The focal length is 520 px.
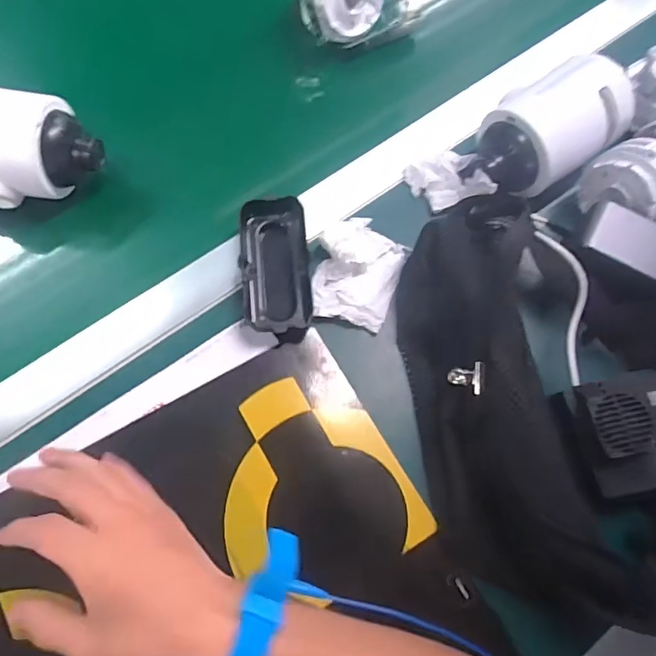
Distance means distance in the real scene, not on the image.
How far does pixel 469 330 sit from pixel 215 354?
7.26 inches

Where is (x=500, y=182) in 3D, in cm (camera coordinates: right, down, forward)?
(13.2, -11.2, 39.8)

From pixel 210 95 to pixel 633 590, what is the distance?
0.62m

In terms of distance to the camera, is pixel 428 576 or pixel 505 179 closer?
pixel 428 576

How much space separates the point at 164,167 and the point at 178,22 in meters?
0.16

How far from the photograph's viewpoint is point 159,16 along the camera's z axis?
57.0cm

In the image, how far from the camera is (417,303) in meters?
0.38

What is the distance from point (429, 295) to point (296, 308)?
0.10 m

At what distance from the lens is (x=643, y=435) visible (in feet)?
1.12

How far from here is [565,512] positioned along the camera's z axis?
0.33 metres

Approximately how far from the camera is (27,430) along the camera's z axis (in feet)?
1.22

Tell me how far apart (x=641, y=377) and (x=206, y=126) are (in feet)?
1.74

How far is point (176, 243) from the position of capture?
643mm

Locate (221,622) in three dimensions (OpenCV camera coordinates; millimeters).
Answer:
(-56, 155, 273)

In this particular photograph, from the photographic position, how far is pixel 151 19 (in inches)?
22.38

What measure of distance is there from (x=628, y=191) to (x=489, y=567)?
0.942 feet

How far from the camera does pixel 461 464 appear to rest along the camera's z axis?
0.34 metres

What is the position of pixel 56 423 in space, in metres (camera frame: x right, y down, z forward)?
(-0.196, 0.069, 0.375)

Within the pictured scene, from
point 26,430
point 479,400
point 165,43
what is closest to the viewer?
point 479,400

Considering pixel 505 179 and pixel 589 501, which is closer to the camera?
pixel 589 501

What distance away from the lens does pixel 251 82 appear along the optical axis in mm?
617

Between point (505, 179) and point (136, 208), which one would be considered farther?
point (136, 208)

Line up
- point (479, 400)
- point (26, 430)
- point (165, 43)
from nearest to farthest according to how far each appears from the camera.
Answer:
1. point (479, 400)
2. point (26, 430)
3. point (165, 43)
